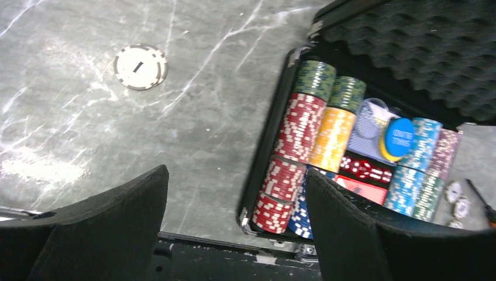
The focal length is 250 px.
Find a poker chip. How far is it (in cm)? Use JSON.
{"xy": [138, 61], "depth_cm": 23.1}
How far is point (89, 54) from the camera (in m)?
0.220
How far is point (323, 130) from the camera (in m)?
0.275
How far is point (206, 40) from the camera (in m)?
0.254
